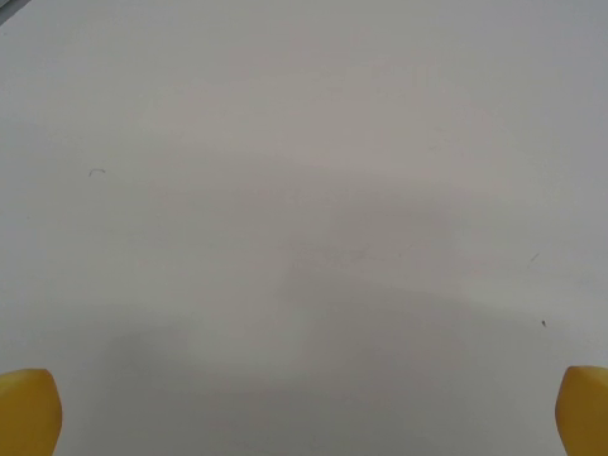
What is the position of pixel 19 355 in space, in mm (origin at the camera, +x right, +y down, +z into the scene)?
(-93, 42, 163)

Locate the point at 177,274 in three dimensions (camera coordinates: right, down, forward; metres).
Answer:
(-0.047, 0.017, 0.185)

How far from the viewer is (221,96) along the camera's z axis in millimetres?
253

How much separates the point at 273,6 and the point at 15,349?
0.819 ft

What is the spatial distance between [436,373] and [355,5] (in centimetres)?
25.0

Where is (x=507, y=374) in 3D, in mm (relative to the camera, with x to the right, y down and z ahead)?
(67, 48, 165)

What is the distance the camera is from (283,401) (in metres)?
0.157

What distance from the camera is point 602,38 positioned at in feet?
1.007

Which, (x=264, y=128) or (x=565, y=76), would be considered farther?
(x=565, y=76)

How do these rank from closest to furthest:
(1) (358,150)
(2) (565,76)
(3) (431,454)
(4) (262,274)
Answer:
1. (3) (431,454)
2. (4) (262,274)
3. (1) (358,150)
4. (2) (565,76)

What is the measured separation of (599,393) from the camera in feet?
0.271

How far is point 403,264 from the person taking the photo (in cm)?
19.1

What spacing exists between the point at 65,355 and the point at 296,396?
77 millimetres

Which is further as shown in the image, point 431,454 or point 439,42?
point 439,42

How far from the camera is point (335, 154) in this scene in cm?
22.9

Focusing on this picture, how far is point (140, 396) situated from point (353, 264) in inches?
3.42

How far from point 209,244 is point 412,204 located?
8.7cm

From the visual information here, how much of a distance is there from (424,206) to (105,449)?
0.146 m

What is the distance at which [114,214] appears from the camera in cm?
20.1

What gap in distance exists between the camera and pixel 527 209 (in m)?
0.212

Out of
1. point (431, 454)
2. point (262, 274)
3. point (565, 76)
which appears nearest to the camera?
point (431, 454)

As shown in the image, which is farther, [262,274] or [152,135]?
[152,135]

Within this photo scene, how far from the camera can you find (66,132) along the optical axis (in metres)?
0.232
